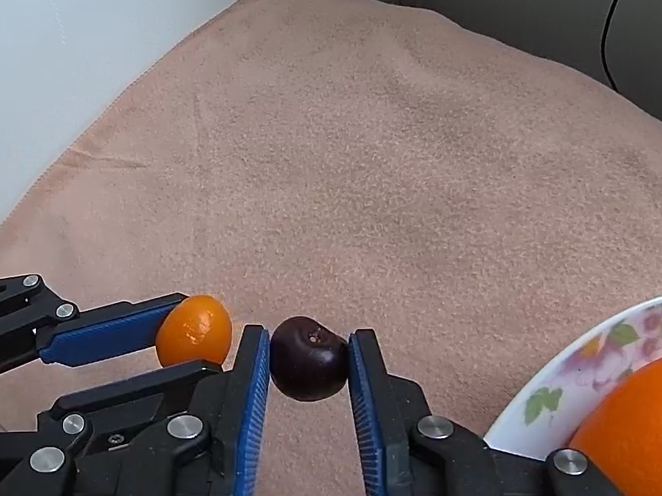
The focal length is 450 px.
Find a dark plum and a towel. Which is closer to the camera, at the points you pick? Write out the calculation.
Dark plum: at (310, 358), depth: about 11.9 cm
Towel: at (411, 146), depth: about 22.2 cm
Depths: 11.9 < 22.2
Closer to the camera: dark plum
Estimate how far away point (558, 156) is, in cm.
18.5
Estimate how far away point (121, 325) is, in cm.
14.3
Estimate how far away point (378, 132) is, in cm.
23.2
